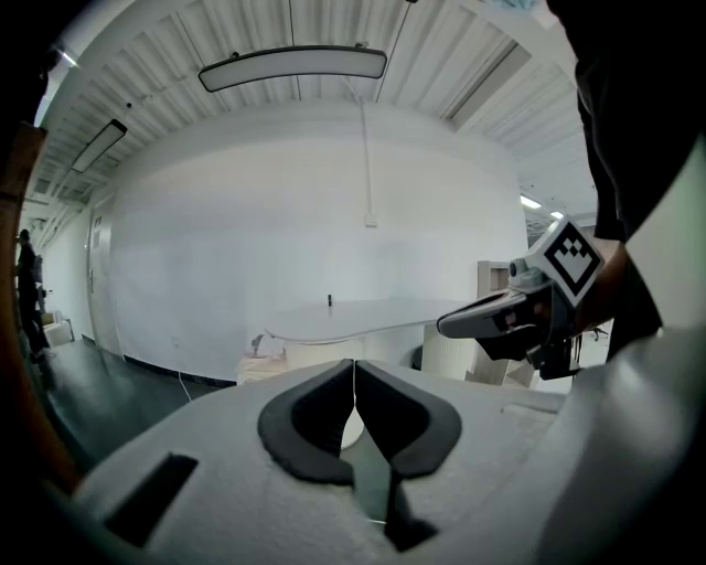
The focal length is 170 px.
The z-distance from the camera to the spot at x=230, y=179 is 101.1 cm.
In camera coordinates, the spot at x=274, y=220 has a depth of 108.2 cm.
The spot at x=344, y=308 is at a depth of 99.3 cm.
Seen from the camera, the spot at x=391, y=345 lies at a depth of 123.6 cm.
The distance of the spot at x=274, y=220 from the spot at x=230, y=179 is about 54.5 cm.
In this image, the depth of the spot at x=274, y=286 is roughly 110.1 cm.
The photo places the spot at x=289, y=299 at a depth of 111.8 cm.
